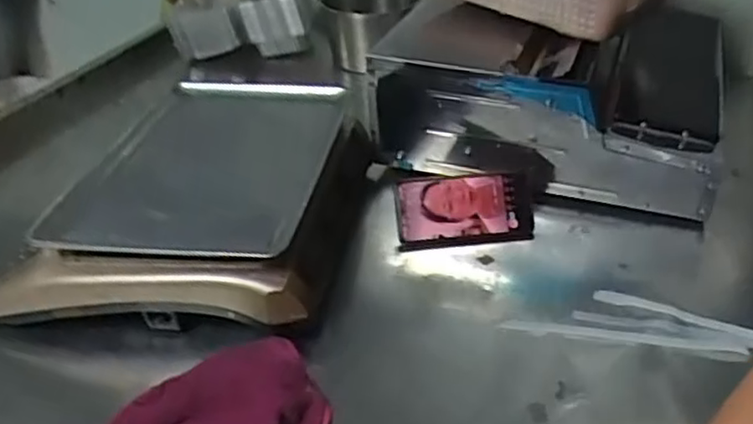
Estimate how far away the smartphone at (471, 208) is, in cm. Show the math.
Opposite edges: (395, 214), (531, 202)
Physical size across the view ~ 16.2 cm
Apparent size = sqrt((531 - 395)**2 + (214 - 202)**2) = 137 px
Focal length ~ 660 px
Depth = focal length * physical size / apparent size = 660 * 16.2 / 137 = 78.0 cm
